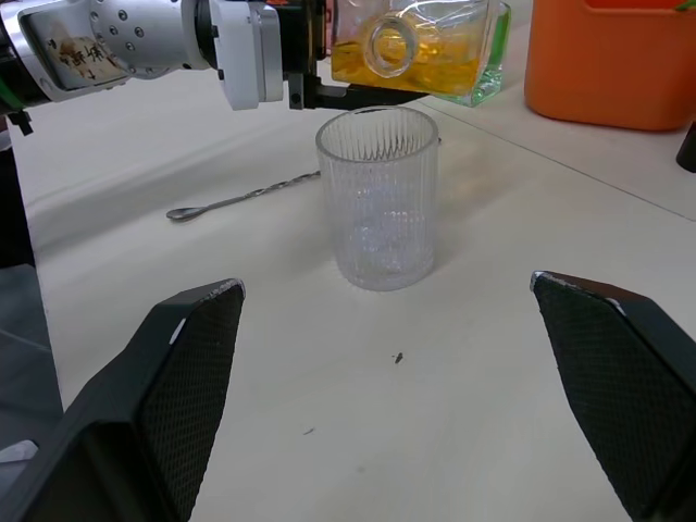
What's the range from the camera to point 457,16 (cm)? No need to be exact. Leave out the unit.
22
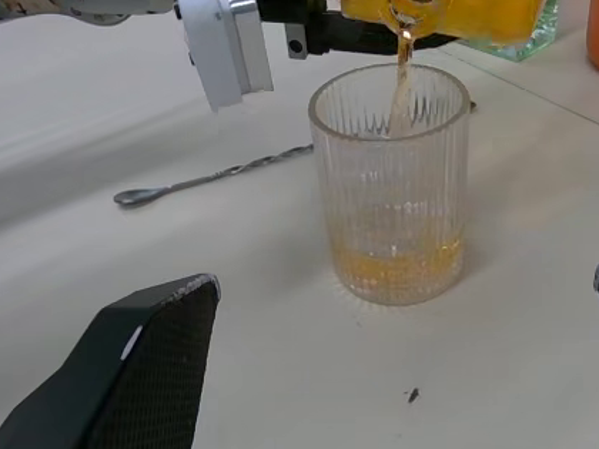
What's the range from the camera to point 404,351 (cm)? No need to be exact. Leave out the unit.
25
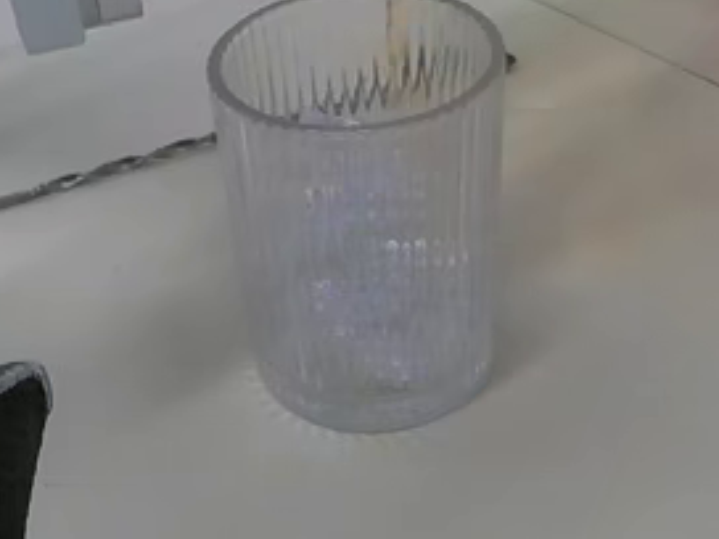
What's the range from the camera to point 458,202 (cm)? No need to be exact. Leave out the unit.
24
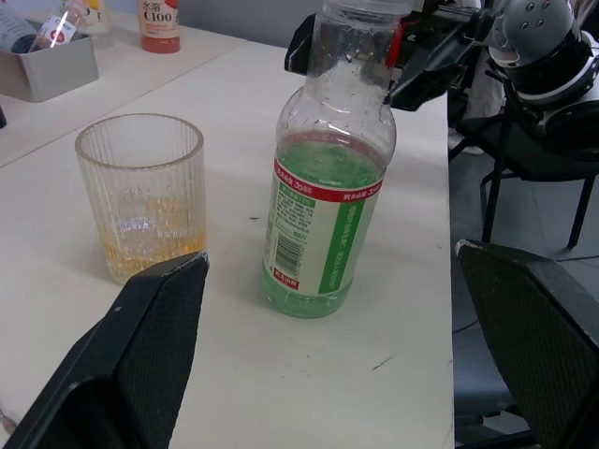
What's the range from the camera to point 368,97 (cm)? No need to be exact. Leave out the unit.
17
